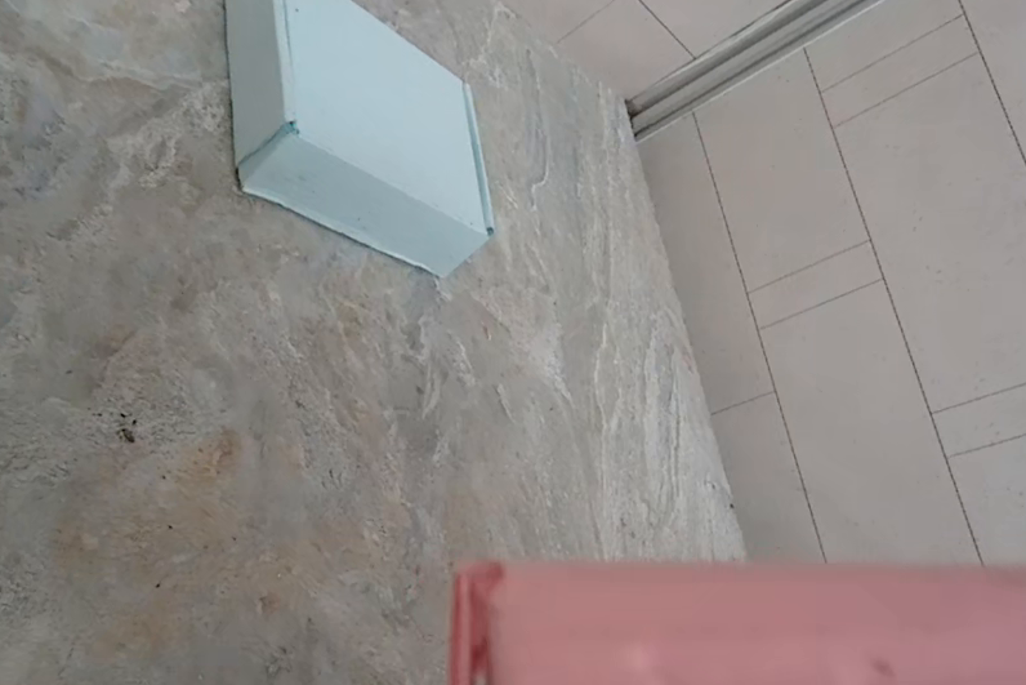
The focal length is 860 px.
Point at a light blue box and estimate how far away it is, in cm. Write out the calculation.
Location: (360, 145)
Edge pixels: (227, 44), (490, 233)
Size in pixels = sqrt((490 - 227)^2 + (233 - 44)^2) = 324 px
Actual size: about 16.6 cm
Depth = focal length * actual size / size in pixels = 860 * 16.6 / 324 = 44.1 cm
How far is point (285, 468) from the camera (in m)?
0.379
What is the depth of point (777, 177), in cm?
86.9
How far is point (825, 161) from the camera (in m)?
0.842
